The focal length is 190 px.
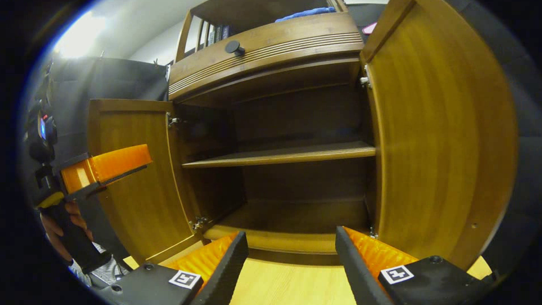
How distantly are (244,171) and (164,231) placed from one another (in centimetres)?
17.2

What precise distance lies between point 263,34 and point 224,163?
13.3cm

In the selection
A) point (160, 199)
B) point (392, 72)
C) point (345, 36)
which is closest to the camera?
point (392, 72)

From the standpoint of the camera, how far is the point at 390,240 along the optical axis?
7.6 cm

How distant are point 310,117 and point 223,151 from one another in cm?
13.5

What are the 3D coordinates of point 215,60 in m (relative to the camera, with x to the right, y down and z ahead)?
(-0.053, -0.096, 0.142)

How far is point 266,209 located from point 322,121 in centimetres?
16.4

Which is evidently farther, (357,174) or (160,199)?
(357,174)

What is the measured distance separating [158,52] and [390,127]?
2.562 ft

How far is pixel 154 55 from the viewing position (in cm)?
49.8

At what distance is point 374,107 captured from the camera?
9.5 cm

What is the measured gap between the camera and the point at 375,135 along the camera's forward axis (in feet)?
0.34

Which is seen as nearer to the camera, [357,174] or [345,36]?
[345,36]

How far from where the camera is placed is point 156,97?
45.4 centimetres

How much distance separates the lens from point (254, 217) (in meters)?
0.23

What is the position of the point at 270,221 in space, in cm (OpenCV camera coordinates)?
(-0.2, 9.7, 21.2)

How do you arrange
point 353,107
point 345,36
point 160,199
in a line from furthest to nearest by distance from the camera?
point 353,107 > point 160,199 > point 345,36

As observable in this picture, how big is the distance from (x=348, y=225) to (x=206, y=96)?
21.3 centimetres

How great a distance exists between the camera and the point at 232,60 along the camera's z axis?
0.444 feet

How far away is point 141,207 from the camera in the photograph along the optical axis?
0.13 metres

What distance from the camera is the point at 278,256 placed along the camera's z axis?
169 mm

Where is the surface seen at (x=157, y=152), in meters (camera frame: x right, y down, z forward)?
(-0.113, 0.000, 0.154)

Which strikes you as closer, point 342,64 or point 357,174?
point 342,64
